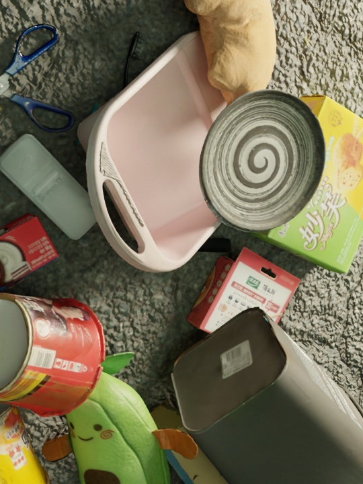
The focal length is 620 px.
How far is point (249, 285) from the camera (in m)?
0.843
